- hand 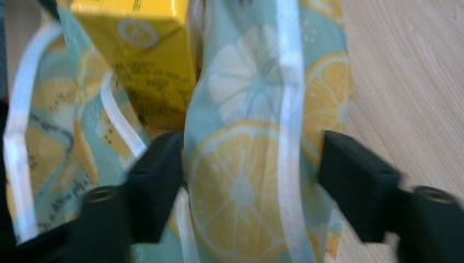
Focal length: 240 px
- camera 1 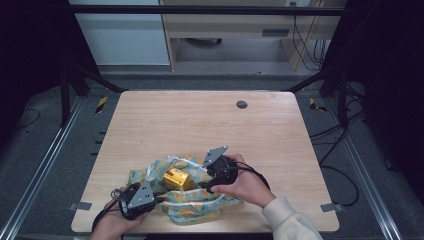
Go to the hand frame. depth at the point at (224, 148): 3 inches.
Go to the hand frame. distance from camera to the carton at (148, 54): 4 inches.
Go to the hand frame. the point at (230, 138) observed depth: 3 inches.
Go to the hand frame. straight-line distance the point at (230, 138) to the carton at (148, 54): 2 inches.
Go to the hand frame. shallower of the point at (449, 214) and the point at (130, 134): The point at (449, 214).
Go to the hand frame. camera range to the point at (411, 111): 8 inches.
